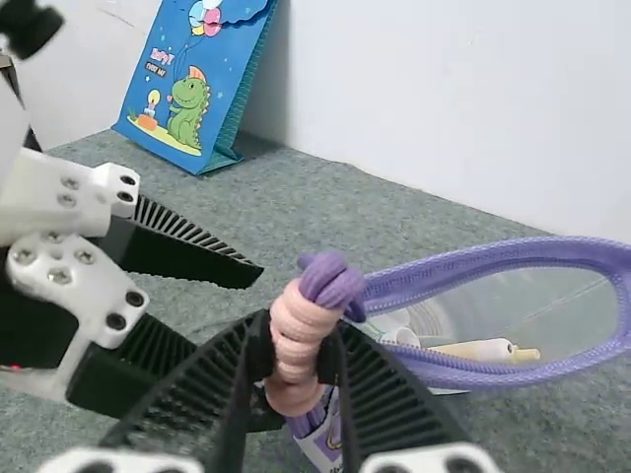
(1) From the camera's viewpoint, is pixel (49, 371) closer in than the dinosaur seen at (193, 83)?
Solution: yep
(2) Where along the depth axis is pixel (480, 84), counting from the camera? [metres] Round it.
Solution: ~0.47 metres
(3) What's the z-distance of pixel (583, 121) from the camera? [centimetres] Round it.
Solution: ~44 centimetres
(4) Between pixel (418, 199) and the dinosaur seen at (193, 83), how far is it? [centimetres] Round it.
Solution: ~33 centimetres
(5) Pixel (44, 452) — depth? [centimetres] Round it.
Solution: ~28 centimetres
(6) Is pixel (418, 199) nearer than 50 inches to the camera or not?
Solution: yep
